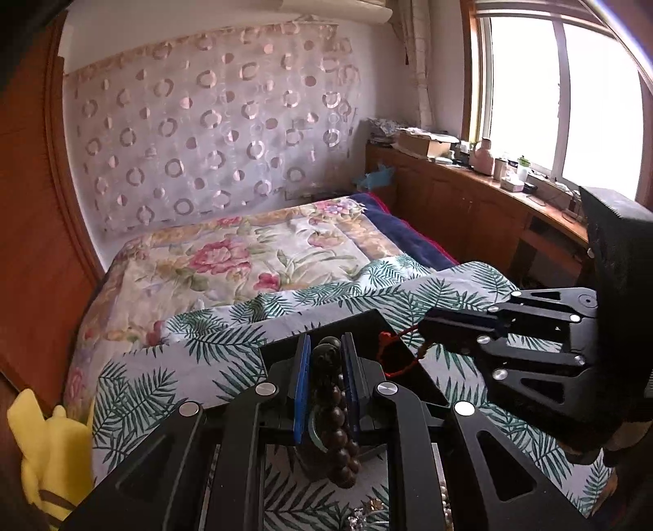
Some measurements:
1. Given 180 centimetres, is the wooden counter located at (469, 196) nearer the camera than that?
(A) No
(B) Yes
B
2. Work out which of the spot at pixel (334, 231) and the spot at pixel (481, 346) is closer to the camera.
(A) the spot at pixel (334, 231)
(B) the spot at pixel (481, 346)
B
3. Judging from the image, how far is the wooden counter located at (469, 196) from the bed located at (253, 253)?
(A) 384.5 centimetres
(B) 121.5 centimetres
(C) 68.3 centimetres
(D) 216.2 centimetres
B
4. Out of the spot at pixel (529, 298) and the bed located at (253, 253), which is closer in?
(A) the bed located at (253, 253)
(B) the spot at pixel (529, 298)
B
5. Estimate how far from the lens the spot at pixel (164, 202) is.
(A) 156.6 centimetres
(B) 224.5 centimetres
A
